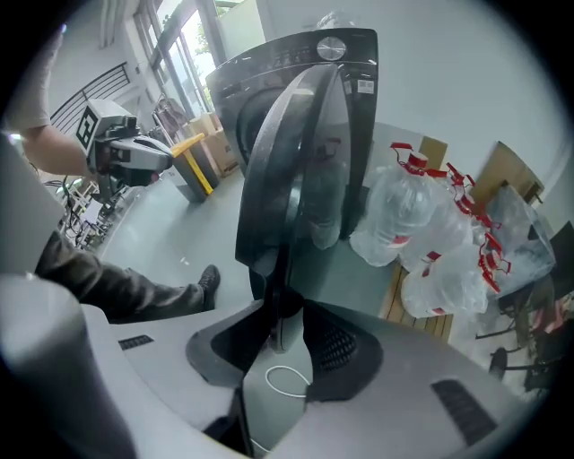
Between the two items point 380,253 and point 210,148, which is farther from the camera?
point 210,148

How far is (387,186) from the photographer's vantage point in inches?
15.23

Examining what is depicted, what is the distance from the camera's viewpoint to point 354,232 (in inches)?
26.61

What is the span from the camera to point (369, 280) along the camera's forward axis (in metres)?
0.626

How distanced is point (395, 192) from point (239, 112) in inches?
24.46

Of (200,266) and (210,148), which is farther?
(210,148)

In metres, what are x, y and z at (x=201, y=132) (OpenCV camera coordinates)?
(-0.943, -1.098, 1.143)

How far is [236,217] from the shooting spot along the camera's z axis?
3.420 feet

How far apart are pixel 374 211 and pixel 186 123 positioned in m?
3.845

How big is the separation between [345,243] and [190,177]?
1.373 meters

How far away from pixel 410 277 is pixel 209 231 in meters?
1.378

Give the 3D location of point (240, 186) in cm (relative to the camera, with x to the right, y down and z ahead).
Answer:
(-46.9, -46.5, 129.2)

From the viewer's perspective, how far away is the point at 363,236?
61.3 centimetres

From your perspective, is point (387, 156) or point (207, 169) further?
point (207, 169)

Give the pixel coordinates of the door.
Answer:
(296, 162)

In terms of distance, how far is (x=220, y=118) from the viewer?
448 mm

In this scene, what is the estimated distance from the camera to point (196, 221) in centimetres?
108.4

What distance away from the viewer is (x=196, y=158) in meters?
1.040
